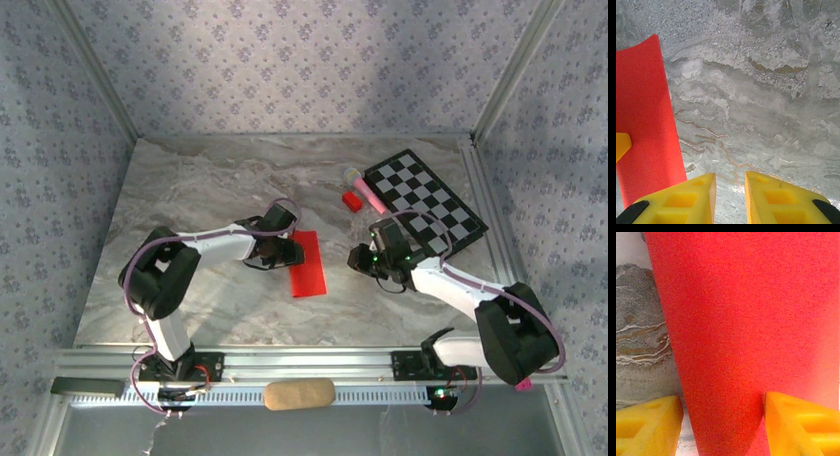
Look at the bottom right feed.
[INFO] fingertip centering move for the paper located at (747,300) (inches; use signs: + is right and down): (0.4, -1.7)
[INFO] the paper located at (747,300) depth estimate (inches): 3.4
